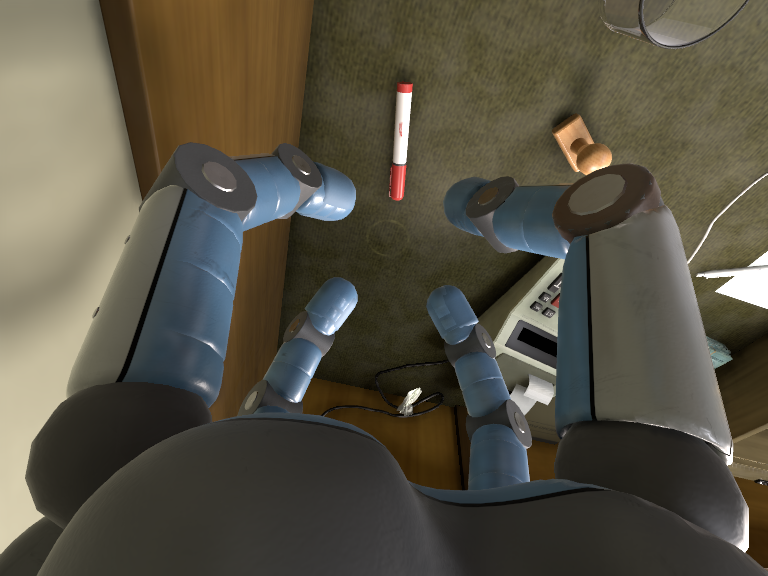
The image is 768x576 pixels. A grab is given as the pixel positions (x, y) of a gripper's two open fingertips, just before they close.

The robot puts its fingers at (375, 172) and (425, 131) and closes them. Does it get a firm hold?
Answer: Yes

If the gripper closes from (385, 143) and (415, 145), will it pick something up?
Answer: Yes

